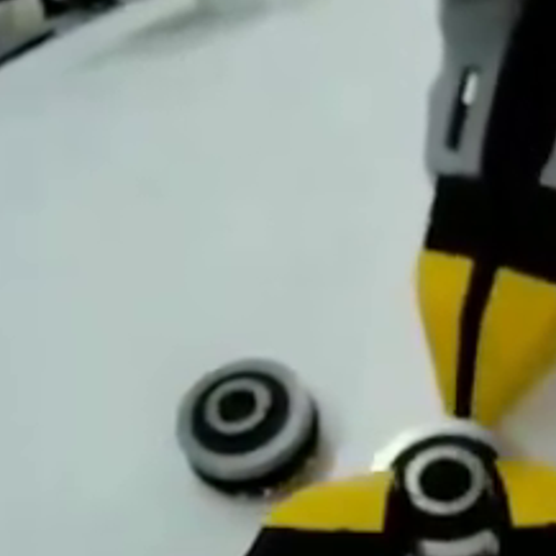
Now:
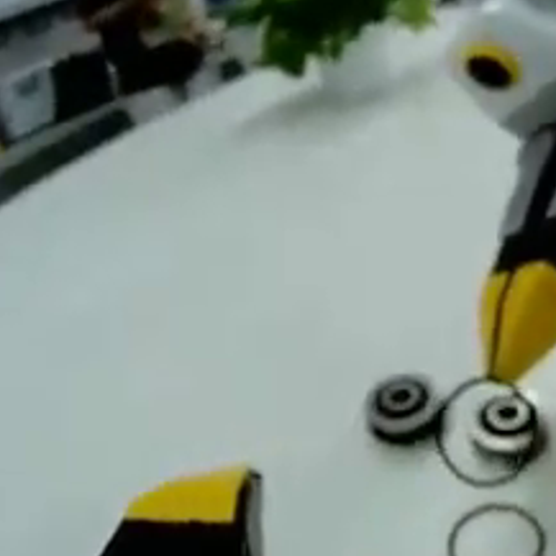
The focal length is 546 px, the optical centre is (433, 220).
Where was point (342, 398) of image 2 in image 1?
[154, 401]
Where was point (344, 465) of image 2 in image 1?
[154, 529]
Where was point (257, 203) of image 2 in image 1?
[95, 126]
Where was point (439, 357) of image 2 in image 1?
[312, 325]
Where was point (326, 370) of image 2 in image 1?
[137, 351]
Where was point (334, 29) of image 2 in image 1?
out of view
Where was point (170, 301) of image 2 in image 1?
out of view
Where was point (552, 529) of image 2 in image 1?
out of view
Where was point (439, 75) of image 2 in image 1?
out of view
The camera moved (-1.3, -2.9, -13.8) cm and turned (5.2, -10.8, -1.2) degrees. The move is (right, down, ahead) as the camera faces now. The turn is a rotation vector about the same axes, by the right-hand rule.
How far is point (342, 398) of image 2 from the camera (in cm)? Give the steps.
Match in image 1: (154, 401)
Lens distortion: too large to triangulate
Estimated depth: about 31.6 cm
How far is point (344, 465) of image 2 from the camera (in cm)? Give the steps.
Match in image 1: (154, 529)
Lens distortion: too large to triangulate
Estimated depth: about 27.0 cm
